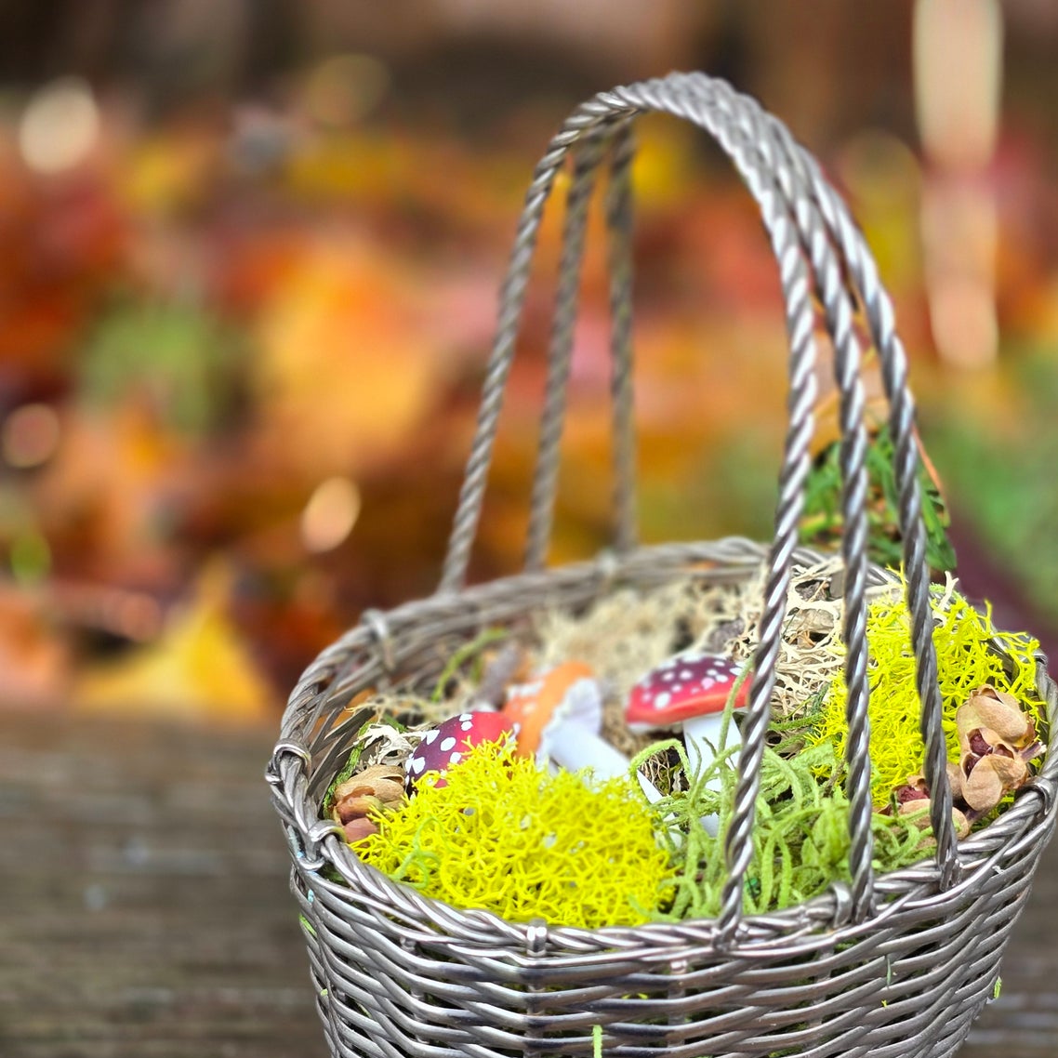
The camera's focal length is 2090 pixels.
the red mushroom with white spots near [692, 707] measured length - 43 mm
the red mushroom with white spots near [692, 707] width (real) - 30 mm
farther from camera (the silver wicker basket near [654, 1001] vs the orange mushroom cap near [540, 702]) - the orange mushroom cap
true length of the pale dried moss clump near [525, 844] - 65 mm
